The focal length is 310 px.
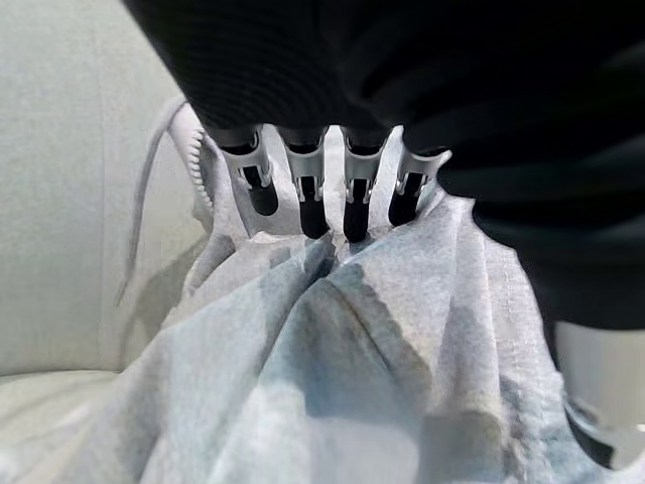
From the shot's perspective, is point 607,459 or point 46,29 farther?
point 46,29

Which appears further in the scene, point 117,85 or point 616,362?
point 117,85

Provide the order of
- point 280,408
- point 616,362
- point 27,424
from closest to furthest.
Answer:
1. point 616,362
2. point 280,408
3. point 27,424

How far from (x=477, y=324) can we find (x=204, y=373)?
10.1cm

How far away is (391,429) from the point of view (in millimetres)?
105

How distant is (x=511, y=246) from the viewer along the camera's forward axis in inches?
2.42

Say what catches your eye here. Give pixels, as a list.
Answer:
- thin cord (138, 218)

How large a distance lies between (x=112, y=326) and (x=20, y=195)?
12.3cm

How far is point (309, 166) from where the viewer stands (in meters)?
0.127

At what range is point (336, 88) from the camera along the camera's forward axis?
0.068 metres

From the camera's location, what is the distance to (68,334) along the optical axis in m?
0.265

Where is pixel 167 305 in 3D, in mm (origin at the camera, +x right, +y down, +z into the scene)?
(-153, 42, 299)

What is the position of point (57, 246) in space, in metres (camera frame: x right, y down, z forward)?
(-0.209, -0.010, 0.243)

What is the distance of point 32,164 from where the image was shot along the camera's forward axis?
0.744ft

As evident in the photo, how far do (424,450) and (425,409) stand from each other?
1.2cm

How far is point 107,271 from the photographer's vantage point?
0.266m

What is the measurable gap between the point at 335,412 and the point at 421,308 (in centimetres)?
5.0

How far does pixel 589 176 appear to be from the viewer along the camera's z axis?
0.046 meters
